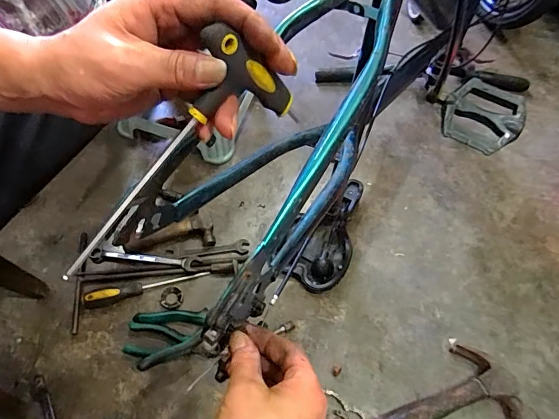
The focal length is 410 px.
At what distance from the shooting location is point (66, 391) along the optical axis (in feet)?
2.073

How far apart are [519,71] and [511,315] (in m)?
0.681

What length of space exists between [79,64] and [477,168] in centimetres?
88.8

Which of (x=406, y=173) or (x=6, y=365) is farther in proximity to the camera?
(x=406, y=173)

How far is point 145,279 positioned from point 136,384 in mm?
180

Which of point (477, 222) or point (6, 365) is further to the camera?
point (477, 222)

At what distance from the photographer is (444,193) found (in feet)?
2.947

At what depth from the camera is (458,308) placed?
0.757m

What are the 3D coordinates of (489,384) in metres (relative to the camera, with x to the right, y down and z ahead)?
(0.328, 0.274, 0.669)

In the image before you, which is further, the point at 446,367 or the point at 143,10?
the point at 446,367

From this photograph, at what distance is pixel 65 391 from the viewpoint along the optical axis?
24.86 inches

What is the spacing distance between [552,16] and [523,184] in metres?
0.634

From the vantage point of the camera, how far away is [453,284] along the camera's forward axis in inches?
30.82

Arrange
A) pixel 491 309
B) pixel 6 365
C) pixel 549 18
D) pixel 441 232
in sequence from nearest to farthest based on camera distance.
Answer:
pixel 6 365
pixel 491 309
pixel 441 232
pixel 549 18

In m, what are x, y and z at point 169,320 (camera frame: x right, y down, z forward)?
(-0.194, 0.194, 0.702)

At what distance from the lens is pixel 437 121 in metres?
1.007

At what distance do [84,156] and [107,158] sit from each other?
5.0 centimetres

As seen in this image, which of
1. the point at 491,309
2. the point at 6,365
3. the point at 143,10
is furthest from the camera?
the point at 491,309

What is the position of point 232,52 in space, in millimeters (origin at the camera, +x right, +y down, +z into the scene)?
(-30, -100, 257)

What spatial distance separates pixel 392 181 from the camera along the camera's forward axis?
0.915m

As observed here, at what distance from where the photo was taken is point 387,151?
0.949m

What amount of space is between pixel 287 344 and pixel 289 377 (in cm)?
3.7

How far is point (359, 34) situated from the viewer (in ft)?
3.860
